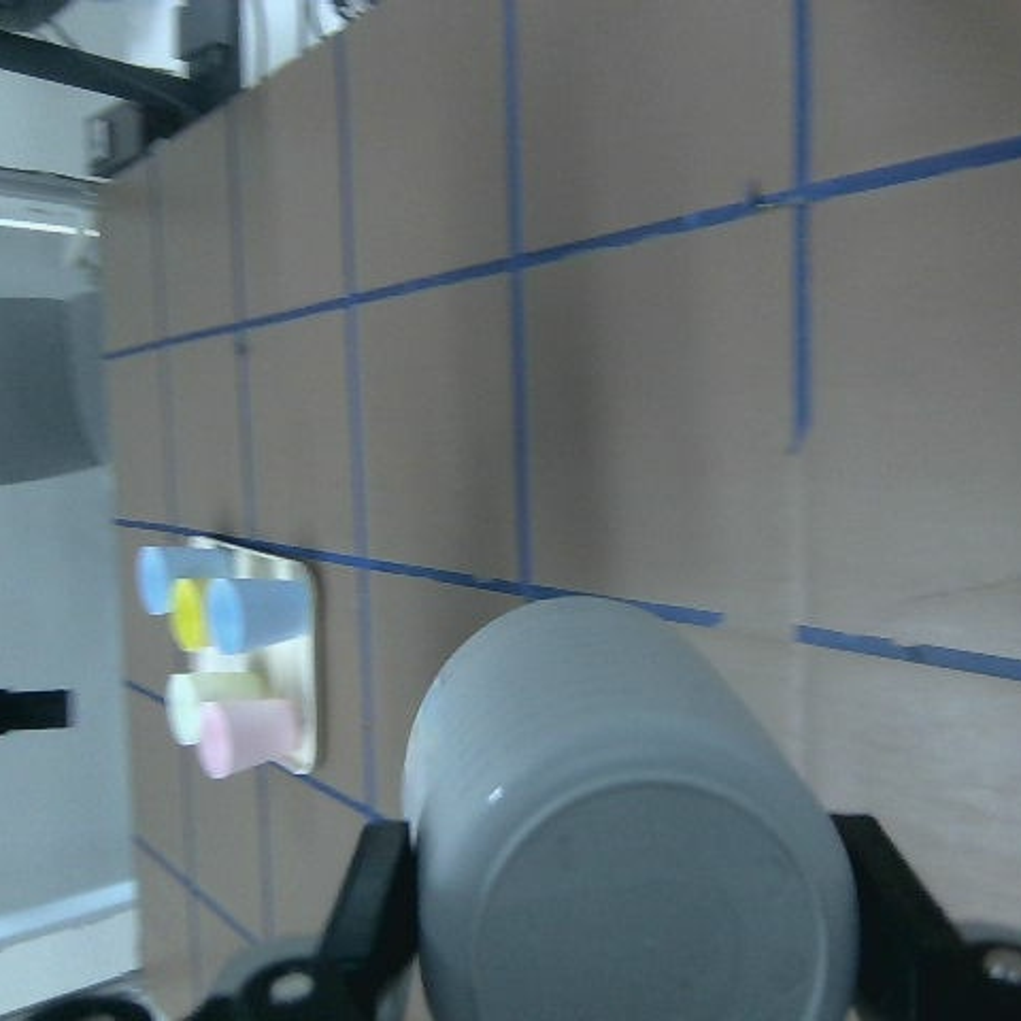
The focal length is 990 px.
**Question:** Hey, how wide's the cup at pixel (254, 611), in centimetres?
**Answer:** Maybe 6.4 centimetres.

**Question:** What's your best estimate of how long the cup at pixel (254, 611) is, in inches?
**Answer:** Roughly 3.8 inches at its longest.

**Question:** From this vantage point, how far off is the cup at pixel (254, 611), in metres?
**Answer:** Approximately 0.959 metres.

